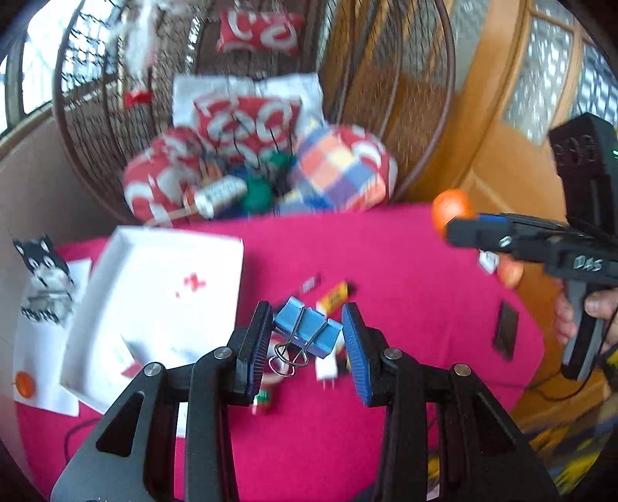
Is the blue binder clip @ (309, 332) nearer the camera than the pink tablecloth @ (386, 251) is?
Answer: yes
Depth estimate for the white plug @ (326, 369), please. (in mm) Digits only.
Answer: 287
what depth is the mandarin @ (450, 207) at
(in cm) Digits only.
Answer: 13.1
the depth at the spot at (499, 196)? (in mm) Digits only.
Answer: 511
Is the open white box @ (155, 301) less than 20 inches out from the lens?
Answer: yes
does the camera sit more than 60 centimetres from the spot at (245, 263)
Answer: no
